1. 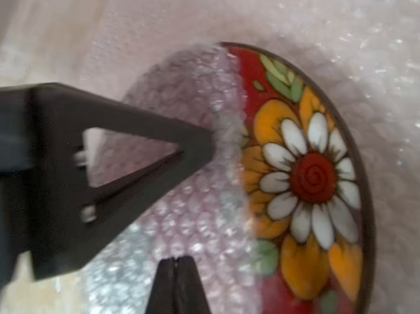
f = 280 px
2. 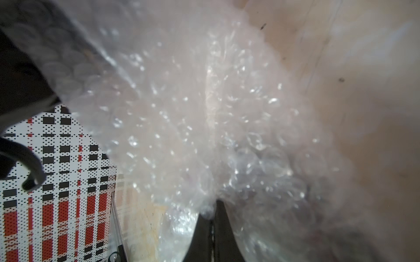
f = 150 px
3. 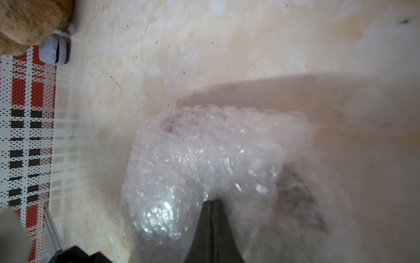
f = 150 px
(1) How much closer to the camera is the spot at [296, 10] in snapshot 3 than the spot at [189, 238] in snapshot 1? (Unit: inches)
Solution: 2.3 inches.
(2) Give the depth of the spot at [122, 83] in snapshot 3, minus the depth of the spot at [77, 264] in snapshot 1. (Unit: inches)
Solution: 4.1 inches.
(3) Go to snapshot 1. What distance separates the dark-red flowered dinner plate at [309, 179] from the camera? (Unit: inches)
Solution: 4.8 inches.
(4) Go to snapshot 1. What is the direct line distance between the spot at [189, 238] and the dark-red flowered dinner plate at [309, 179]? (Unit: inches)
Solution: 2.5 inches.
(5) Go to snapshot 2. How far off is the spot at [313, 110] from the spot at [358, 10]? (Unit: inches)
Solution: 1.6 inches.
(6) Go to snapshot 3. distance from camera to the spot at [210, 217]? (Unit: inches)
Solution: 3.0 inches.
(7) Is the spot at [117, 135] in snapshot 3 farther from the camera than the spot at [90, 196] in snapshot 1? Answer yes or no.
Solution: Yes.
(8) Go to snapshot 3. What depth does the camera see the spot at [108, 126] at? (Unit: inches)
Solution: 9.1 inches.
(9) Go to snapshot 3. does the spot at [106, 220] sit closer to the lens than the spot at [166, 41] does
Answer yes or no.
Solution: No.
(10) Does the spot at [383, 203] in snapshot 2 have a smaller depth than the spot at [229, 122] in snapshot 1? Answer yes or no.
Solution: Yes.
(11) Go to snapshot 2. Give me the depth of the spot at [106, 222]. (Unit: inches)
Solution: 22.2 inches.
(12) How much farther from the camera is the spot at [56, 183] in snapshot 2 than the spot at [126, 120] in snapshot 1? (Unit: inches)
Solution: 13.7 inches.
